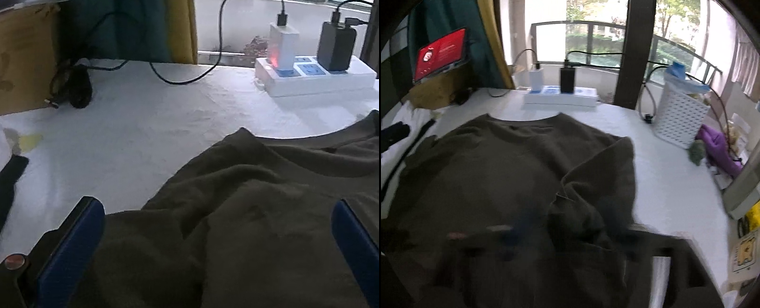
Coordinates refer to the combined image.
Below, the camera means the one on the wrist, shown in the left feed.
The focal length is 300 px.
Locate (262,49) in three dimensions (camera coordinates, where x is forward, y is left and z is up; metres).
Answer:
(1.651, -0.431, 0.618)

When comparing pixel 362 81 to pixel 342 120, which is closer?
pixel 342 120

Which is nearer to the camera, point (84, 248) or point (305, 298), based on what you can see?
point (84, 248)

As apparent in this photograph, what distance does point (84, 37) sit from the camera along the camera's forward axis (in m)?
0.42

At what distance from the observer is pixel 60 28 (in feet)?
1.34

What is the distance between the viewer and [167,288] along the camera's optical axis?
0.593 feet

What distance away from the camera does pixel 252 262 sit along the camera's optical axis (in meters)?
0.19

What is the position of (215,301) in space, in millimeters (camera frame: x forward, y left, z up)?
(174, -15, -96)

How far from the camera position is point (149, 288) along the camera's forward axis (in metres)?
0.18

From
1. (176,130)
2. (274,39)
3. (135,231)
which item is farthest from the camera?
(274,39)

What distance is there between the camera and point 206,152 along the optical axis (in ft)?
0.93

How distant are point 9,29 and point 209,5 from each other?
1583 mm

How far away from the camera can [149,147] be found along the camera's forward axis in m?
0.30

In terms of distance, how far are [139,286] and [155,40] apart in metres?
0.34

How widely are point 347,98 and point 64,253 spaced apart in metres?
0.41

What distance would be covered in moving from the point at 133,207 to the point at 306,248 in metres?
0.15

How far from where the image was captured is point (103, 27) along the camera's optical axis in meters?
0.41
